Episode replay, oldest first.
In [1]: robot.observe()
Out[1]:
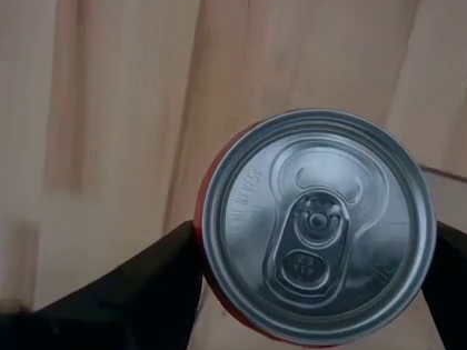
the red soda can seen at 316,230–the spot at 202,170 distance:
7.4 inches.
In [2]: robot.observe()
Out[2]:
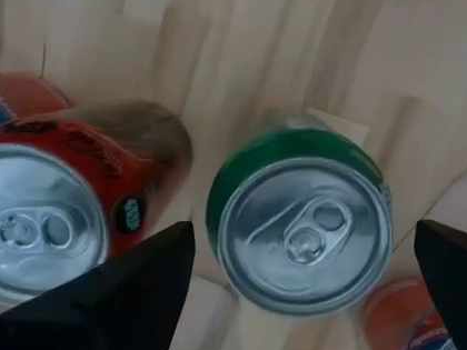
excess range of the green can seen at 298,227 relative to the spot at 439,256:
0.8 inches.
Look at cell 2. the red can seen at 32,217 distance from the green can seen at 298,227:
3.2 inches.
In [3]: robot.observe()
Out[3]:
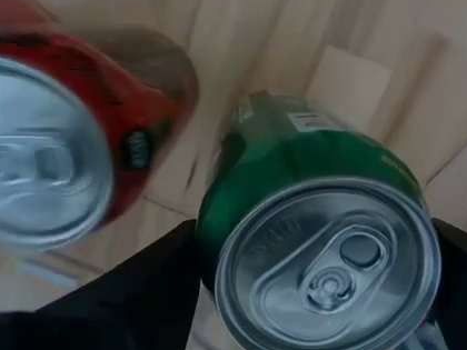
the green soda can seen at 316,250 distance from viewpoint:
3.3 inches.
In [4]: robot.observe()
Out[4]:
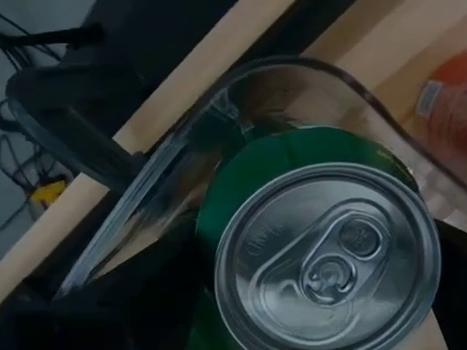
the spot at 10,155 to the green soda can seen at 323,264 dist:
52.0 inches.
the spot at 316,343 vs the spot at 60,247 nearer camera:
The spot at 316,343.
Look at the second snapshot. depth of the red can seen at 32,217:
4.5 inches.
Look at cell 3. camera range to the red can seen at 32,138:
3.9 inches.
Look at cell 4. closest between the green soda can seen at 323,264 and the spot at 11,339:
The spot at 11,339.
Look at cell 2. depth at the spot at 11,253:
4.7 inches.
